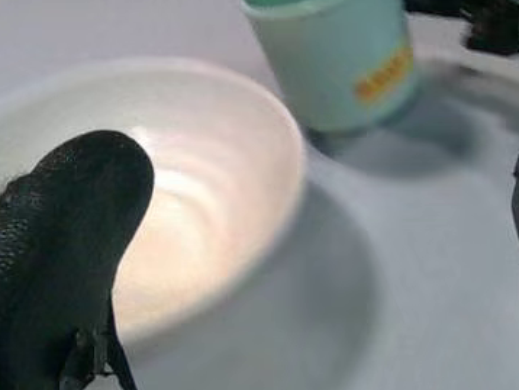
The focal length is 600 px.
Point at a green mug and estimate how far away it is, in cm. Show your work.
Position in the image: (334, 28)
Edges: (265, 56), (406, 15)
Size in pixels = √((406 − 265)² + (56 − 15)²) = 147 px
Actual size ≈ 7.5 cm
Distance = focal length × actual size ÷ size in pixels = 600 × 7.5 ÷ 147 = 30.6 cm
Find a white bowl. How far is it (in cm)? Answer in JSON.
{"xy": [196, 158], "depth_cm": 28.8}
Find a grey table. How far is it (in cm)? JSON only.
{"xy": [419, 348], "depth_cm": 23.4}
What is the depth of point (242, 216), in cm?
26.8
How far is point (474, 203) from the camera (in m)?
0.290
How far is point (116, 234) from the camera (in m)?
0.086
